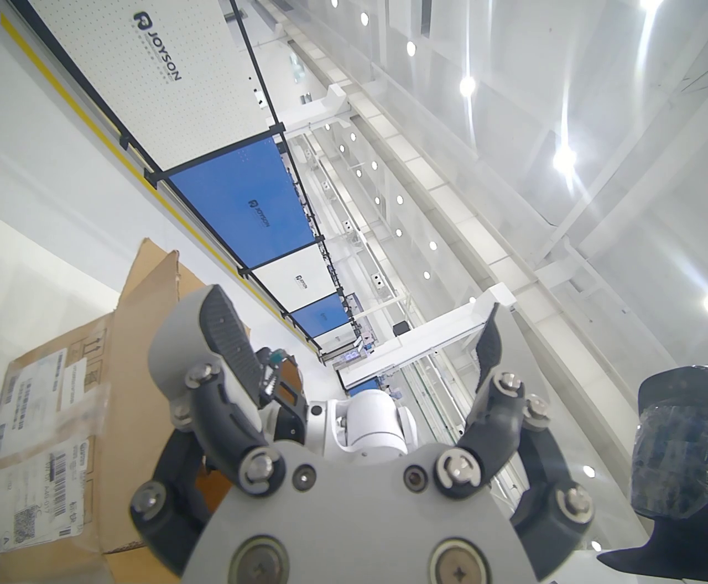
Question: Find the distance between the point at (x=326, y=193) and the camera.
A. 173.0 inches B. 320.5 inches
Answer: B

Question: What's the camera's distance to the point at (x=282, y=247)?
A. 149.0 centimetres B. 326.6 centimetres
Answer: B

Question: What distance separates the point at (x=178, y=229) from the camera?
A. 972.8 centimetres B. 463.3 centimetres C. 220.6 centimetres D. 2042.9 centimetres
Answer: C

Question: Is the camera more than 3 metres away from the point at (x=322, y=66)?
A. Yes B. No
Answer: A

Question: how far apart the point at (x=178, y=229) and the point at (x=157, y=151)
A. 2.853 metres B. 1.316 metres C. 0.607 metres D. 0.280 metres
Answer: C

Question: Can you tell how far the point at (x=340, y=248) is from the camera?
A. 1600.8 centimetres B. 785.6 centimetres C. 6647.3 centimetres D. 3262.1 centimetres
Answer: B

